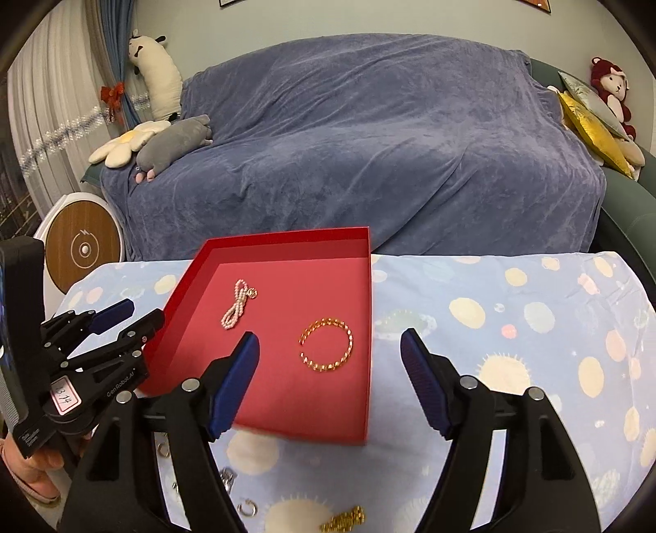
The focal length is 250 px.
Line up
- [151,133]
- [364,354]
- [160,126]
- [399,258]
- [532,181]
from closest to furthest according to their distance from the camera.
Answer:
[364,354] < [399,258] < [532,181] < [151,133] < [160,126]

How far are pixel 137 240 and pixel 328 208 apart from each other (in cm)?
97.5

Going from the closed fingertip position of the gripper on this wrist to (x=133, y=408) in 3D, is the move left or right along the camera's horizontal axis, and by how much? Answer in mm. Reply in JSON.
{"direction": "left", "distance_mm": 70}

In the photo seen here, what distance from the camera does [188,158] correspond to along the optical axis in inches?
37.15

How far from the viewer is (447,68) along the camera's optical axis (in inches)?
31.70

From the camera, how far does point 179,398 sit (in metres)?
0.065

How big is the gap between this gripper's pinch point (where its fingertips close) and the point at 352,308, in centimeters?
15.4

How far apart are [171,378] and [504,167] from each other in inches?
35.98

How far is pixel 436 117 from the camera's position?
0.812 meters

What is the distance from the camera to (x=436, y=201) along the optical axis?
2.244 feet

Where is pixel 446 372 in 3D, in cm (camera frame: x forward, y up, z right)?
(8.0, -3.9, 4.3)

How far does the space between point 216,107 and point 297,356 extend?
1.451m

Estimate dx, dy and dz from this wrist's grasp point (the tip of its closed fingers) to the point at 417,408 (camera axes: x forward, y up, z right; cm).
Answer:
(5.8, -8.9, 7.7)

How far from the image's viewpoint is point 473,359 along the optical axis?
0.210 meters

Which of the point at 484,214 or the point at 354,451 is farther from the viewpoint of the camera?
the point at 484,214

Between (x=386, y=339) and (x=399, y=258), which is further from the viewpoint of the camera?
(x=399, y=258)

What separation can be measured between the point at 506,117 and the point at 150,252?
5.672 ft

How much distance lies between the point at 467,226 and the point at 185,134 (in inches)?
49.52

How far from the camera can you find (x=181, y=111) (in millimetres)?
1189

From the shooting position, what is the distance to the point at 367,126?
0.830 m

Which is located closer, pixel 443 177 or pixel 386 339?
pixel 386 339

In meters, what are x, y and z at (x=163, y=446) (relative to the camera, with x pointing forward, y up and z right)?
(0.166, -0.185, -0.169)

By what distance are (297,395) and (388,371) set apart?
0.089 metres

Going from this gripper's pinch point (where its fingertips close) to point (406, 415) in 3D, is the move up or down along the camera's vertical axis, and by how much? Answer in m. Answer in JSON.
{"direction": "down", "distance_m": 0.094}

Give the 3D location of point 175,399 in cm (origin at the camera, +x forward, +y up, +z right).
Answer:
(6.4, -4.4, -5.1)

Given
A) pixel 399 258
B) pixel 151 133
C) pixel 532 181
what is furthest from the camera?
pixel 151 133

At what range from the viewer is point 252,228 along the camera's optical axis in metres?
0.852
